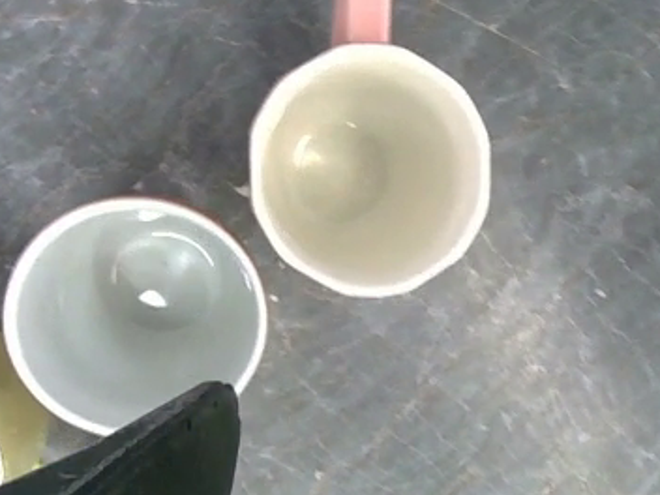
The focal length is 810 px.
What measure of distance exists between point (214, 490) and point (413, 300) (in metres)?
0.265

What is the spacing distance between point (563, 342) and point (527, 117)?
0.380 feet

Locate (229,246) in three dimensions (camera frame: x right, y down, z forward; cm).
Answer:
(-3.2, 0.0, 28.6)

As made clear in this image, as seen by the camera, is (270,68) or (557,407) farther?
(557,407)

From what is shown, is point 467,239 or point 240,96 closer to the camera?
point 467,239

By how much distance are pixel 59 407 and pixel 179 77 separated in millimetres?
159

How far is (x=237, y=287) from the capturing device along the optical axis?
1.070ft

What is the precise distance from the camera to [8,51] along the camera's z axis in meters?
0.370

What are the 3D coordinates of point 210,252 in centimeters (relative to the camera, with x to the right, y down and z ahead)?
(-5.0, 0.3, 37.4)

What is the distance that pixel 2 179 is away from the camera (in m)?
0.375

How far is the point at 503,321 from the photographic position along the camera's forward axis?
0.400 m

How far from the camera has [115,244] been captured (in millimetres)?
365

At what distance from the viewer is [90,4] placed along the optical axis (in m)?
0.371

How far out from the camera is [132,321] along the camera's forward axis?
376 millimetres

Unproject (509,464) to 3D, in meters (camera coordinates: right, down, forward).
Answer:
(0.093, 0.112, 0.407)

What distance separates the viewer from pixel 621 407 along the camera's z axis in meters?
0.410

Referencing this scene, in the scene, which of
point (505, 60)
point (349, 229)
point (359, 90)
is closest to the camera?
point (359, 90)

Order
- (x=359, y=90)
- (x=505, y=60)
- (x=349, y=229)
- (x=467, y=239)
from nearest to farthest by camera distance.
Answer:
1. (x=467, y=239)
2. (x=359, y=90)
3. (x=349, y=229)
4. (x=505, y=60)

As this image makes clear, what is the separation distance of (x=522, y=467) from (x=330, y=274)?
193mm

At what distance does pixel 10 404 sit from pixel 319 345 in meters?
0.140

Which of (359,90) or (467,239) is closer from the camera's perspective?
(467,239)

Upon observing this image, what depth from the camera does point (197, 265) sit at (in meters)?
0.377

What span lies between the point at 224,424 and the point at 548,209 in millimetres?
288
